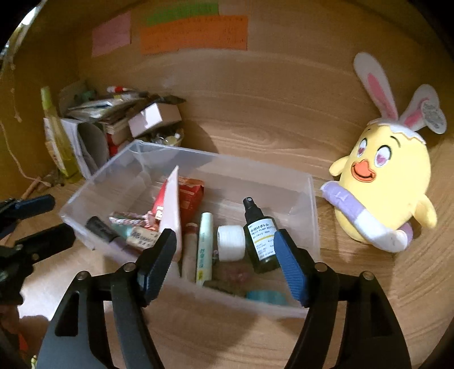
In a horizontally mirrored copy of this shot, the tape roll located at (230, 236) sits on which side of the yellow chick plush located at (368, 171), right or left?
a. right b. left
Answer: a
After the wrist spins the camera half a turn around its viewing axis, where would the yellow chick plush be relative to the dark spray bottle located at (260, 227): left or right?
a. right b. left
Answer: b
